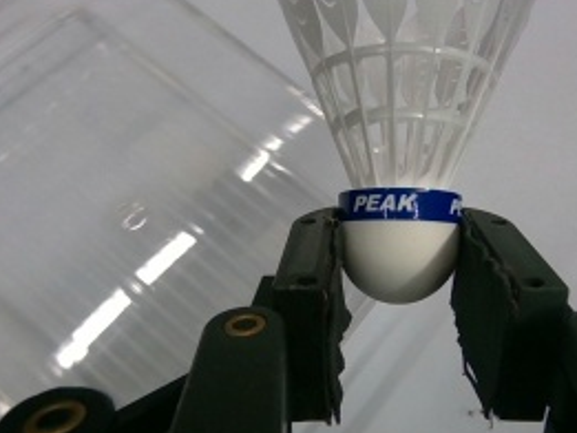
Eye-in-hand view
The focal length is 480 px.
the tray seen at (51, 202) z-depth - 271 mm
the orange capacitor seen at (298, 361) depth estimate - not in the image
